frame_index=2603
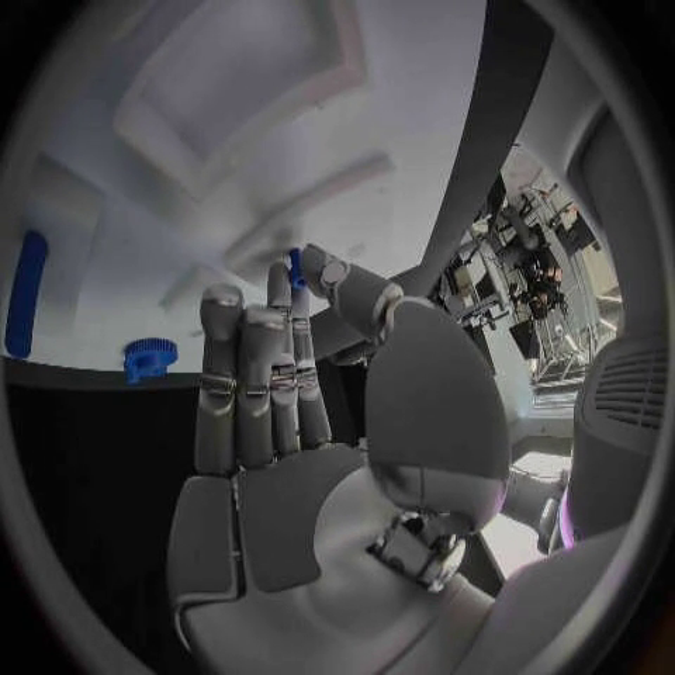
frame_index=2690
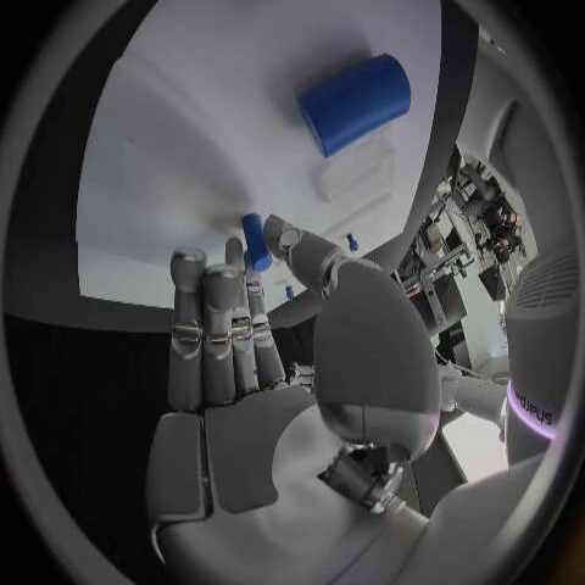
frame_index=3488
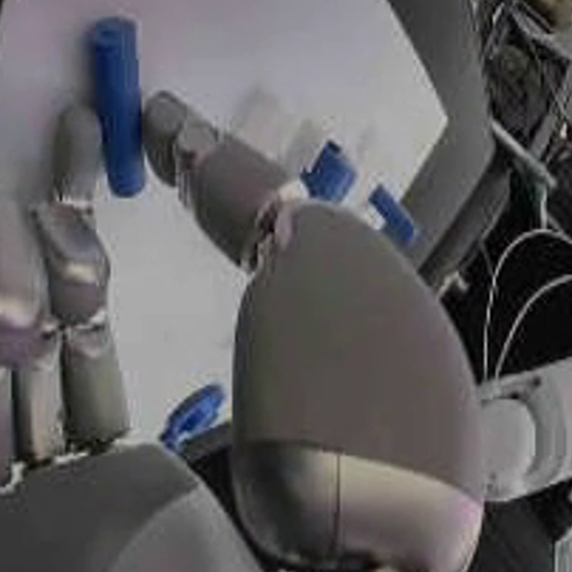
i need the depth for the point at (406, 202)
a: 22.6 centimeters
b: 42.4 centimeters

b

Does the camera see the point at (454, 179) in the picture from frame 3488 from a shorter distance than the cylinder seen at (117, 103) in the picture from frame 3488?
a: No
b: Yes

a

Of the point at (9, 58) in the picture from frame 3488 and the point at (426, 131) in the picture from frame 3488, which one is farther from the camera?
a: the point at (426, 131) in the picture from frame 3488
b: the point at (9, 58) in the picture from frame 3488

a

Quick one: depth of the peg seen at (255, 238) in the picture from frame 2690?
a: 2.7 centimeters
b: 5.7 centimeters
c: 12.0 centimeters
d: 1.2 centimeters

c

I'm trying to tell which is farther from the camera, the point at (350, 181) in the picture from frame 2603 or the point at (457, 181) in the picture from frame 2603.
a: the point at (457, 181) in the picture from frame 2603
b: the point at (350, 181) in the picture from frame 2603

a

